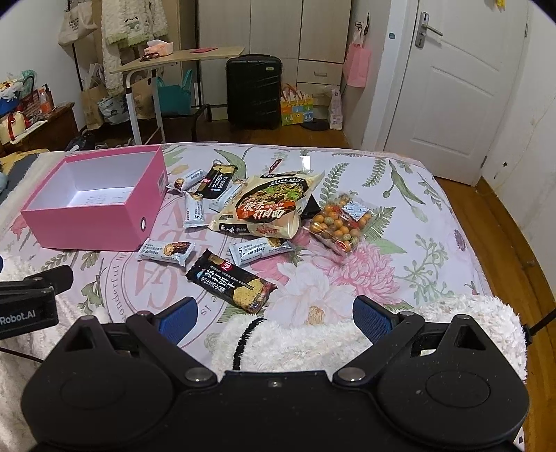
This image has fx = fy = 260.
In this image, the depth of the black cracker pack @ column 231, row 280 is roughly 37.9 cm.
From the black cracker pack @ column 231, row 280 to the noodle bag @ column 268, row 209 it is 12.6 cm.
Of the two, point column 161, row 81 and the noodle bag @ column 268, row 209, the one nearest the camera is the noodle bag @ column 268, row 209.
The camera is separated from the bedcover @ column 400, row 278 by 40.0 cm.
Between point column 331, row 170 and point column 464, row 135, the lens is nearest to point column 331, row 170.
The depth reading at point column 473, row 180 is 145.4 cm.
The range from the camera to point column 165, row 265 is 41.0 cm.
